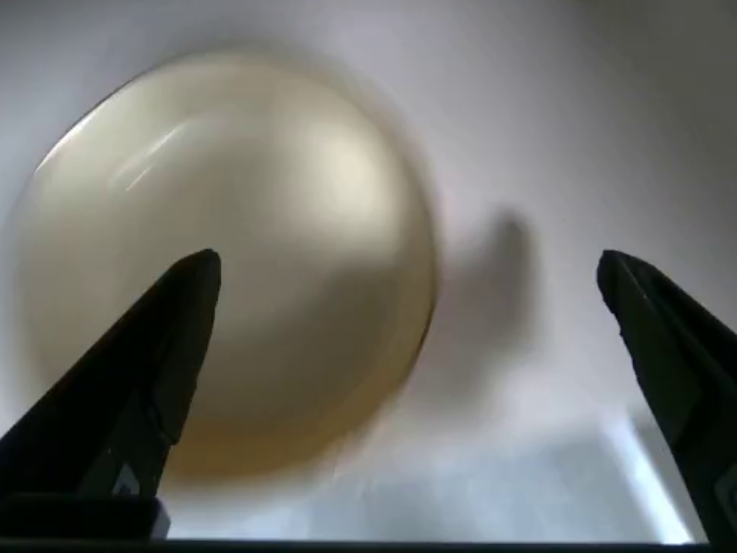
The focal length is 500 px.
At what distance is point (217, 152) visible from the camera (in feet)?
0.712

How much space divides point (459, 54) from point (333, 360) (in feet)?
0.433

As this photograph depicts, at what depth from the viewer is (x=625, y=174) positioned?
7.22 inches

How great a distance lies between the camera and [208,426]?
0.201 m

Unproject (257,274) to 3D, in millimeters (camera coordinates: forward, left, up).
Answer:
(205, 45, 1)

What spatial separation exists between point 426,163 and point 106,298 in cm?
14.5

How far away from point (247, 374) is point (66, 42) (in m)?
0.190

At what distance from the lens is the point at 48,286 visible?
219 millimetres

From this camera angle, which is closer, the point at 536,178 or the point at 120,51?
the point at 536,178

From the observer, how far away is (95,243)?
21.9cm

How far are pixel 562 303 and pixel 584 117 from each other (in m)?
0.070

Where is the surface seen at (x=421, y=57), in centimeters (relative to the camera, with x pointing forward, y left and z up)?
(20.5, -2.1, 9.0)

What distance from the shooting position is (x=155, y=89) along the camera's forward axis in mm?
230

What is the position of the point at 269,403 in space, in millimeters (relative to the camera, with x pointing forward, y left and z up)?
(200, 40, -50)

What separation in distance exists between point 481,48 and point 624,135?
6.5cm

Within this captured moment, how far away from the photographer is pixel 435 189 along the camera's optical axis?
0.629 ft

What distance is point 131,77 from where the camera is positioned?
235mm

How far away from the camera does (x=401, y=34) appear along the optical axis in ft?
0.689

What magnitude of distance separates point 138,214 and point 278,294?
0.074 meters
